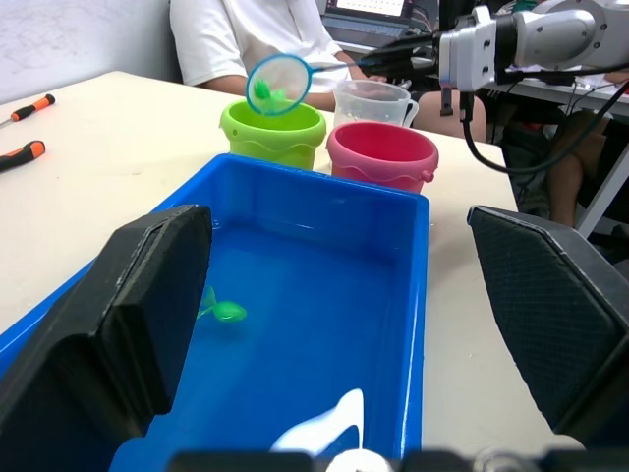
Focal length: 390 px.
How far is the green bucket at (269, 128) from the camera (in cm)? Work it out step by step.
Real size ~ 10.5 cm
Edge pixels: (222, 118), (322, 140)
Size in pixels = sqrt((322 - 222)**2 + (140 - 118)**2) = 102 px
Depth = focal length * real size / size in pixels = 390 * 10.5 / 102 = 40.1 cm
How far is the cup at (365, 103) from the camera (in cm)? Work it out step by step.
Real size ~ 8.8 cm
Edge pixels: (336, 103), (416, 103)
Size in pixels = 416 - 336 = 80 px
Depth = focal length * real size / size in pixels = 390 * 8.8 / 80 = 42.9 cm
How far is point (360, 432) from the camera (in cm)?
22.1
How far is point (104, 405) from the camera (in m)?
0.060
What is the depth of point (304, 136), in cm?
38.4
